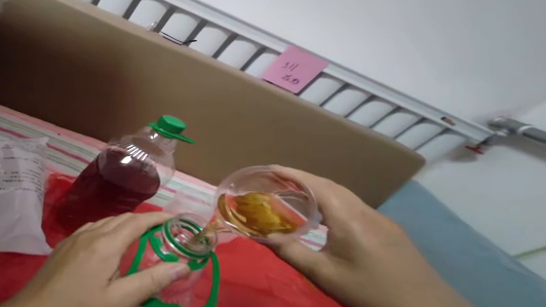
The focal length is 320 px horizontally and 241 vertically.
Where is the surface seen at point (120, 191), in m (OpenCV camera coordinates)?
(-0.213, 0.082, 0.453)

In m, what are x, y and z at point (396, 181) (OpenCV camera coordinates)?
(0.343, 0.102, 1.267)

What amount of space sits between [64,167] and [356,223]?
21.54 inches

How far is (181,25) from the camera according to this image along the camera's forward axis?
2.723 feet

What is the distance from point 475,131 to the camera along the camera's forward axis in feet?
4.829

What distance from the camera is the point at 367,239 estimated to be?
0.234 metres

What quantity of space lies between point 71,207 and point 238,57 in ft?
2.417

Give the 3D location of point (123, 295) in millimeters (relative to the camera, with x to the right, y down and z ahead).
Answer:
(-89, 119, 201)

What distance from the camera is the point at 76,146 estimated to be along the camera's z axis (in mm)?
666

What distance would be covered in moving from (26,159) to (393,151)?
1.016 m

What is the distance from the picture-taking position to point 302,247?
0.253 meters

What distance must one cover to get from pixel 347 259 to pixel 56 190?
1.605 feet

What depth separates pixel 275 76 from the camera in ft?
3.325

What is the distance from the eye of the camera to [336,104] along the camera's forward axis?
1168 millimetres

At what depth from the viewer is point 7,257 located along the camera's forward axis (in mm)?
352

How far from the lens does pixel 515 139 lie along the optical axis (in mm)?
1500
